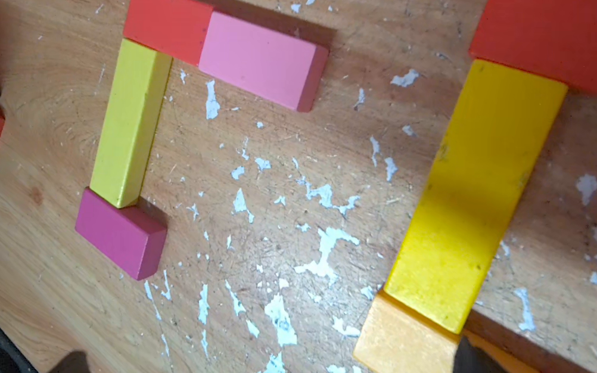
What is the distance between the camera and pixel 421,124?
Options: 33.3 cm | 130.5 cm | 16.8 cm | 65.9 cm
16.8 cm
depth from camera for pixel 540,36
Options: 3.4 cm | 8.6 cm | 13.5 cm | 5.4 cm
13.5 cm
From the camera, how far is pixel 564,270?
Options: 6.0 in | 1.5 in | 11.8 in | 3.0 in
6.0 in
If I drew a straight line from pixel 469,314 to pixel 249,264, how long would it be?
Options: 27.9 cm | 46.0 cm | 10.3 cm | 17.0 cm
10.3 cm
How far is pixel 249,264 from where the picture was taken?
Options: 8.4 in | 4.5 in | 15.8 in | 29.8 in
8.4 in
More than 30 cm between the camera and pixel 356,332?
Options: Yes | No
No
